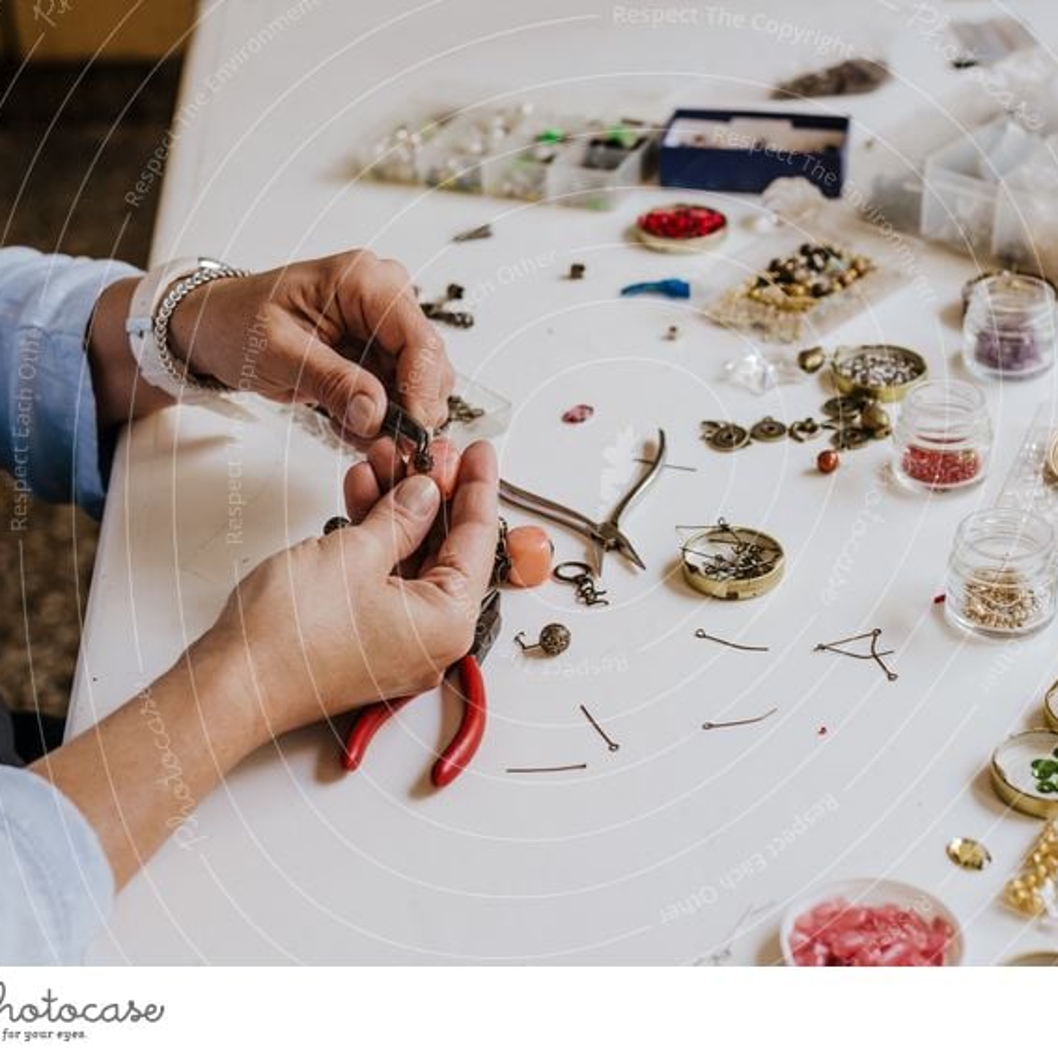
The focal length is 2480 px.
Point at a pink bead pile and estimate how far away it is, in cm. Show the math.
Position in the image: (868, 937)
Endpoints: (788, 937), (954, 937)
Span in pixels = 954 - 788 = 166 px
True span ≈ 6.4 cm
Distance = focal length · true span / span in pixels = 2480 · 6.4 / 166 = 95.6 cm
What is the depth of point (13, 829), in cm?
96.6
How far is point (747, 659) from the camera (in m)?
1.09
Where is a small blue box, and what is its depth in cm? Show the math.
Position in the image: (752, 150)
Endpoints: (657, 150), (848, 148)
Span in pixels = √((848 - 657)² + (150 - 148)²) = 191 px
True span ≈ 11.4 cm
Distance = focal length · true span / span in pixels = 2480 · 11.4 / 191 = 148.0 cm
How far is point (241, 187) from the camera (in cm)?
153.0
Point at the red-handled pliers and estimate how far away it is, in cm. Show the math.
Position in the image: (469, 696)
Endpoints: (355, 769), (501, 592)
Span in pixels = √((501 - 355)² + (769 - 592)²) = 229 px
True span ≈ 9.8 cm
Distance = focal length · true span / span in pixels = 2480 · 9.8 / 229 = 106.1 cm
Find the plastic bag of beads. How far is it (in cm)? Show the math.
Position in the image: (801, 288)
Endpoints: (706, 310), (898, 271)
Span in pixels = √((898 - 706)² + (310 - 271)²) = 196 px
True span ≈ 10.7 cm
Distance = focal length · true span / span in pixels = 2480 · 10.7 / 196 = 135.4 cm
